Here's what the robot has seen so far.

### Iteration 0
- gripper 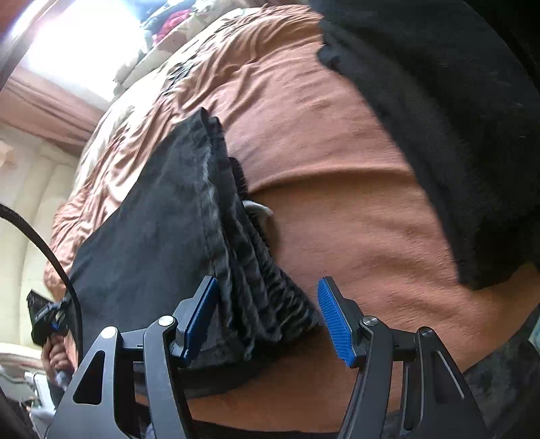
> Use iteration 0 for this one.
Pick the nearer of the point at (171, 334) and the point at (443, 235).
The point at (171, 334)

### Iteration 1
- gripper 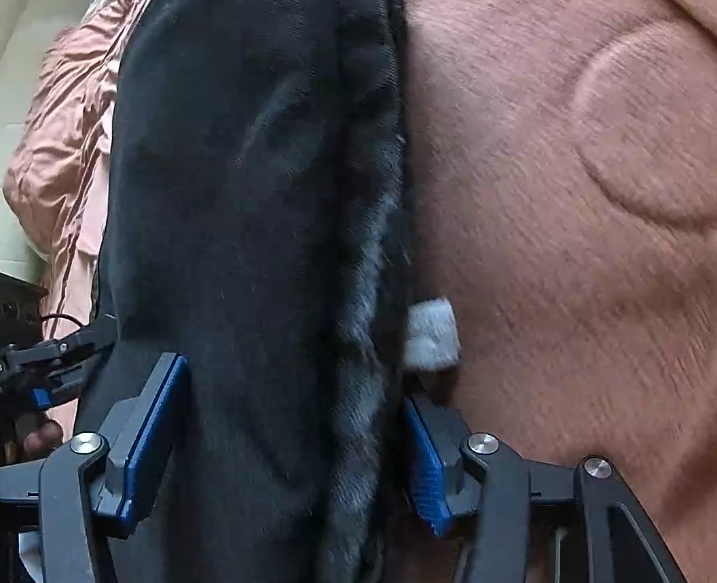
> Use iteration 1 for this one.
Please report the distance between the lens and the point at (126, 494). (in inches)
Around 2.5 in
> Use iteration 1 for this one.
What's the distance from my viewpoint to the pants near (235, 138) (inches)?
Around 4.4 in
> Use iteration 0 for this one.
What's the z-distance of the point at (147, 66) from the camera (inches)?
Around 38.9 in
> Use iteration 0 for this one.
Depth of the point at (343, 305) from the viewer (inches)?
Around 3.2 in
